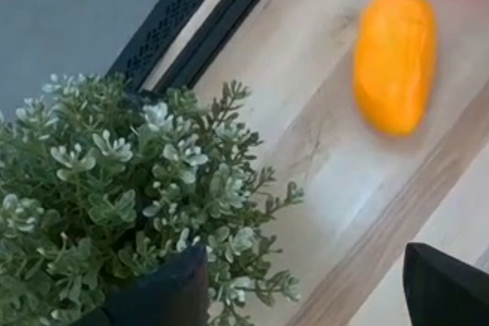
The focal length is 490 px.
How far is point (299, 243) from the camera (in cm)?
38.2
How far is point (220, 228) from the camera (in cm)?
23.1
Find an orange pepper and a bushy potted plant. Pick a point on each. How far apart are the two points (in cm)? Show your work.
Orange pepper: at (394, 74), depth ≈ 33.8 cm
Bushy potted plant: at (121, 180), depth ≈ 22.3 cm
Difference across the image ≈ 17.4 cm
Depth difference = 33.8 - 22.3 = 11.5 cm
Total distance = √(difference across the image² + depth difference²) = √(17.4² + 11.5²) = 20.9 cm
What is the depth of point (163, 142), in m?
0.229
